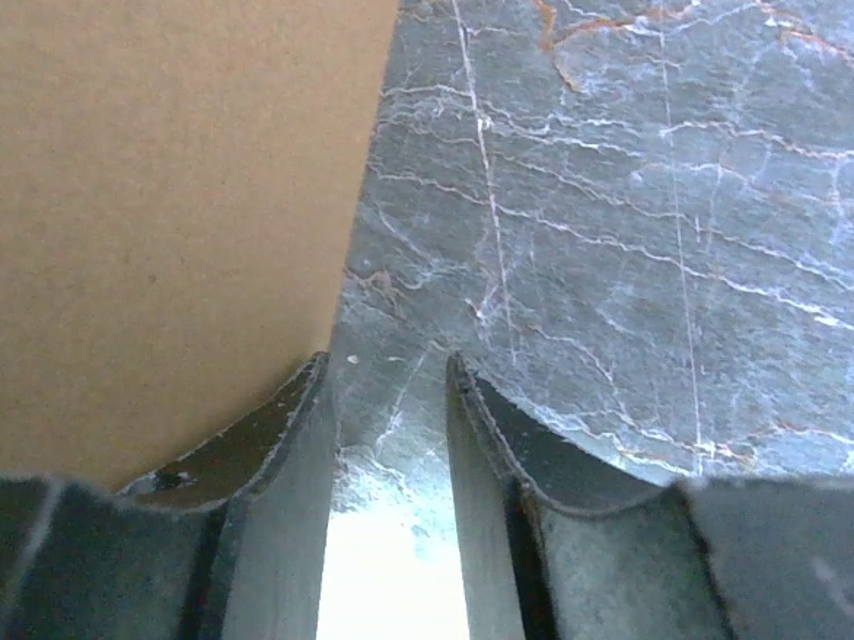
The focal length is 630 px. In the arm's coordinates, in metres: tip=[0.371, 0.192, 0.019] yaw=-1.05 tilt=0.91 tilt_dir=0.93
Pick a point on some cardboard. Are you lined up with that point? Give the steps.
Cardboard: at (80, 107)
Spot straight below the gripper: (411, 355)
Gap right in the picture: about -0.012 m
Gap up in the picture: about 0.047 m
Picture right, in the arm's axes = (cos(yaw), sin(yaw)) = (cos(-1.05), sin(-1.05)) = (0.498, -0.867)
Picture up, in the arm's axes = (-sin(yaw), cos(yaw)) = (0.867, 0.498)
Move = gap right * picture right + gap up * picture up = -0.012 * (0.498, -0.867) + 0.047 * (0.867, 0.498) = (0.035, 0.034) m
Target = tip + move = (0.371, 0.192) + (0.035, 0.034) = (0.406, 0.226) m
Length of the move = sqrt(0.035^2 + 0.034^2) = 0.049 m
Lined up (within 0.02 m)? 0.049 >= 0.02, so no
